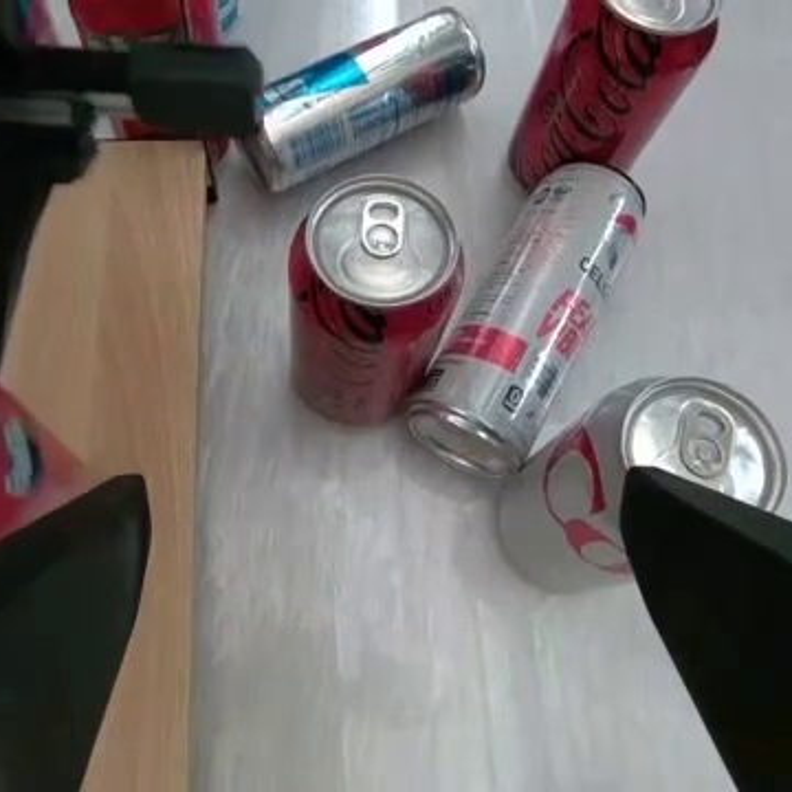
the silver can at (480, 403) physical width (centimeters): 5.3
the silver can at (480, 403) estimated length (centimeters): 16.2
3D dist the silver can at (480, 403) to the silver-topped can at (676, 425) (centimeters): 8.8
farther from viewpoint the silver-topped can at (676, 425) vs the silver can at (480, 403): silver can
